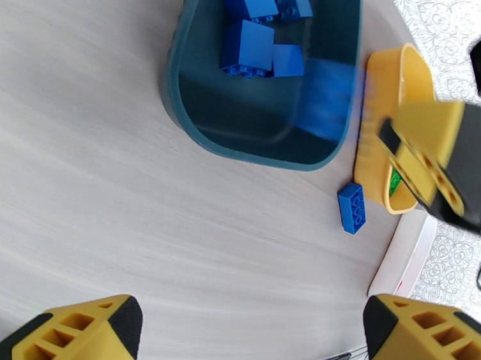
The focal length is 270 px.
Q1. Tapping the blue lego at pixel (351, 202) on its right edge sends it which way, toward the centre or away from the centre of the image?
1: away from the centre
2: toward the centre
A1. 2

Q2. Is it false that the yellow bin at pixel (399, 77) sits left of the photo's centre?
1: yes
2: no
A2. 1

